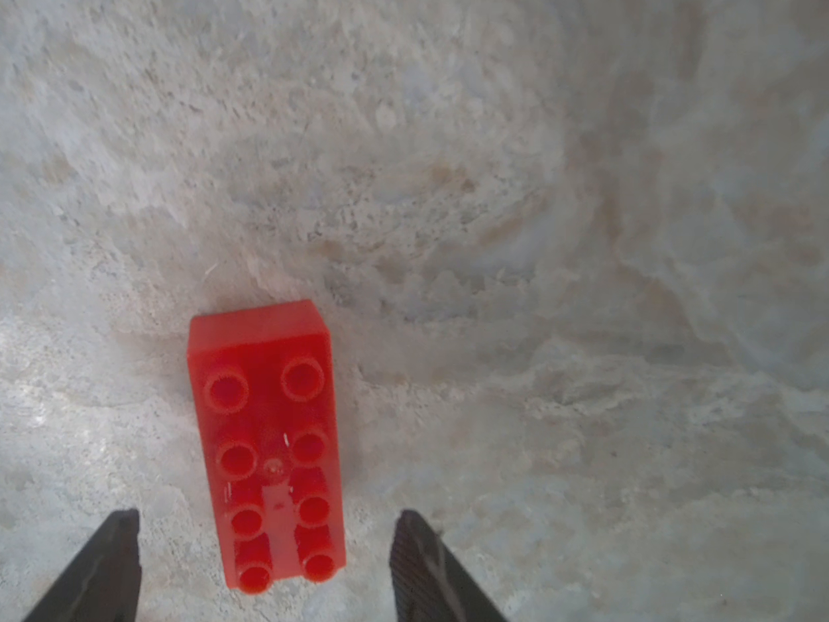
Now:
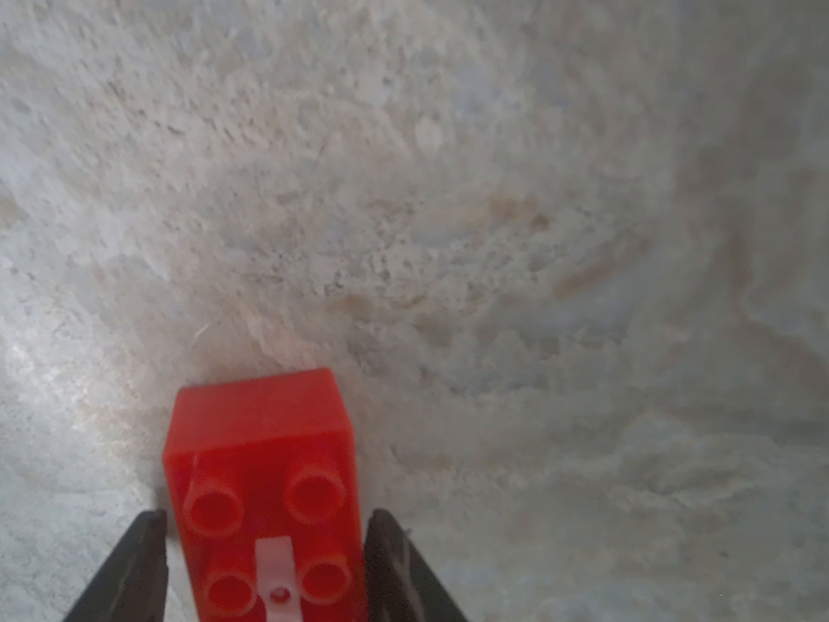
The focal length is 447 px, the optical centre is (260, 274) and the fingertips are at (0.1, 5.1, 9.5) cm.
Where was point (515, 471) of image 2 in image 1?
[454, 385]
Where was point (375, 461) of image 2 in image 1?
[346, 378]
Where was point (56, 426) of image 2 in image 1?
[91, 349]
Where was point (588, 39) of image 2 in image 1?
[499, 49]
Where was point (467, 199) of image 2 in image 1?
[414, 167]
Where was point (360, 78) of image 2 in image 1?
[335, 73]
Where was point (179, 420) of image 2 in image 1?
[196, 333]
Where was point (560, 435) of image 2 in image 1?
[487, 356]
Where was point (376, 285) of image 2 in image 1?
[346, 233]
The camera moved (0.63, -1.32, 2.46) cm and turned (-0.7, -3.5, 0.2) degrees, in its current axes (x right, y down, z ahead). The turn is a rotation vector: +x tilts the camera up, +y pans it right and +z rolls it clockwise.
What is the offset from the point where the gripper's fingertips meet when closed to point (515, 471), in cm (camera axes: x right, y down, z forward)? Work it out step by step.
In image 1: (454, 385)
Lens distortion: small
With the camera's turn undone = (454, 385) rotated by (0.7, 3.5, -0.2) degrees = (487, 382)
Parallax in y = 382 − 471 = -89 px
Pixels from centre = 382 − 274 = 108 px
Depth = (focal length × move down − pixels from centre × move ahead) / parallax = (447 × (-1.32) − 108 × 2.46) / (-89) = (-590.04 − 265.68) / (-89) = -855.72 / (-89) = 9.6 cm
Right of the camera ≈ 5.5 cm
Down from the camera ≈ 3.9 cm
From the fingertips = (right, down, depth) − fingertips = (5.5, 3.9, 9.6) − (0.1, 5.1, 9.5) = (5.4, -1.2, 0.1) cm
Is that point where the fingertips would close? no
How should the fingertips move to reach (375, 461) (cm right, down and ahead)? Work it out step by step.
In image 1: (346, 378)
Lens distortion: small
With the camera's turn undone = (346, 378) rotated by (0.7, 3.5, -0.2) degrees = (375, 373)
Parallax in y = 373 − 461 = -88 px
Pixels from centre = 373 − 274 = 99 px
Depth = (focal length × move down − pixels from centre × move ahead) / parallax = (447 × (-1.32) − 99 × 2.46) / (-88) = (-590.04 − 243.54) / (-88) = -833.58 / (-88) = 9.5 cm
Right of the camera ≈ 2.4 cm
Down from the camera ≈ 3.7 cm
From the fingertips = (right, down, depth) − fingertips = (2.4, 3.7, 9.5) − (0.1, 5.1, 9.5) = (2.3, -1.4, 0.0) cm
Is that point where the fingertips would close? maybe
